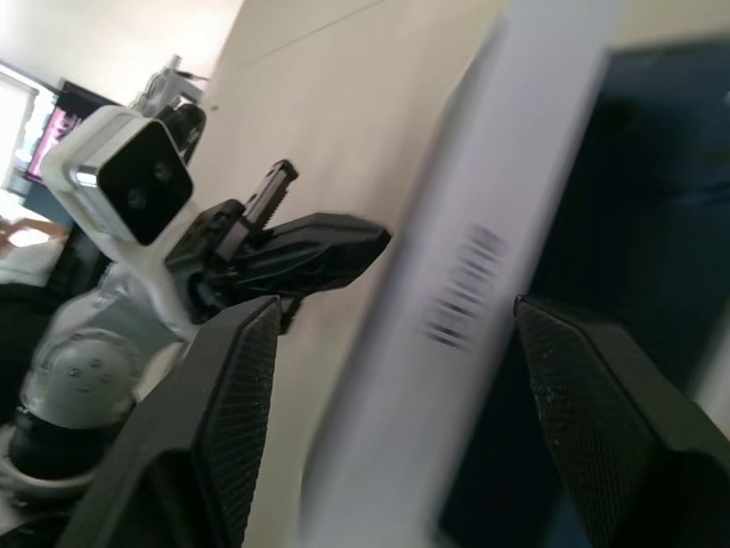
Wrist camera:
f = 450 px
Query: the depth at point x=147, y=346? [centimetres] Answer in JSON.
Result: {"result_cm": 26.4}
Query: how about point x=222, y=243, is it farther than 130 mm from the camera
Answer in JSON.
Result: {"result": true}
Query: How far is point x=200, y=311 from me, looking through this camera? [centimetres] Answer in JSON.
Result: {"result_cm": 21.6}
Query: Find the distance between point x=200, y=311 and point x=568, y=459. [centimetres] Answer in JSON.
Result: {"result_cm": 17.9}
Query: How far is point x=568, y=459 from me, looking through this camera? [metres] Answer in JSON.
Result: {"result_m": 0.077}
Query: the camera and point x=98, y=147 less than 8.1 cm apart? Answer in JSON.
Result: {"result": false}
